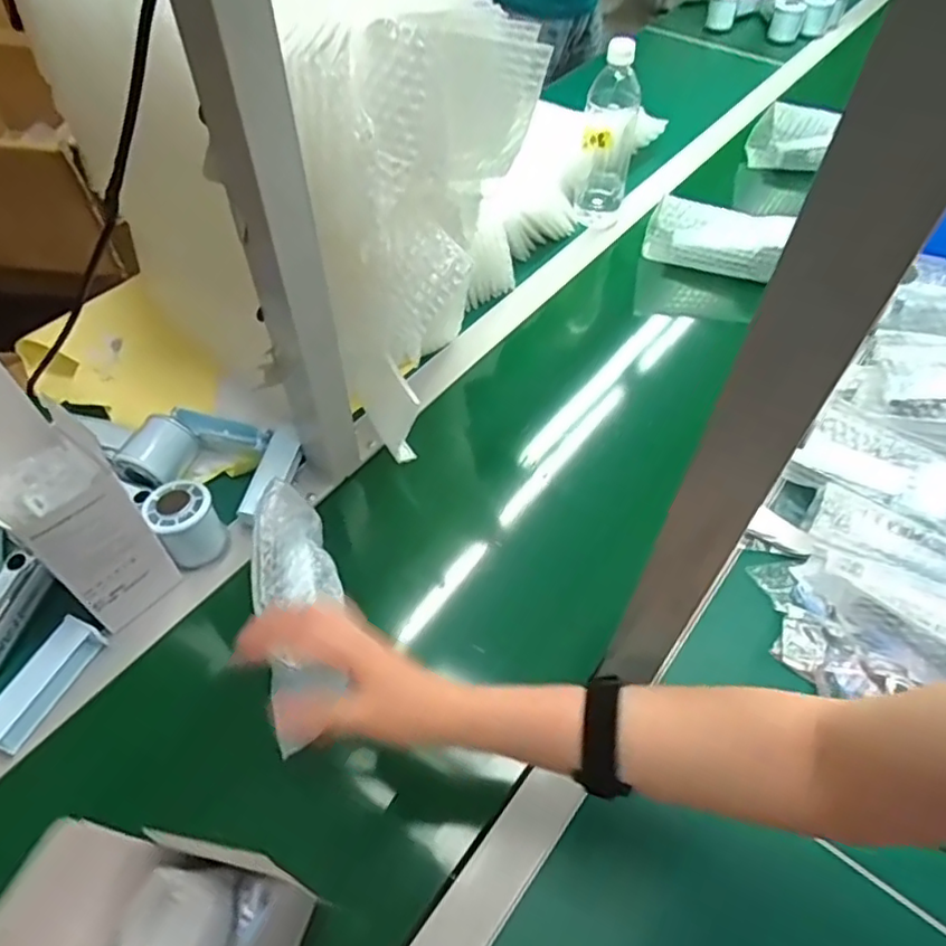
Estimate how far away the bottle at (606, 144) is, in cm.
86.9
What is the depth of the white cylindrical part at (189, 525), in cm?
60.2
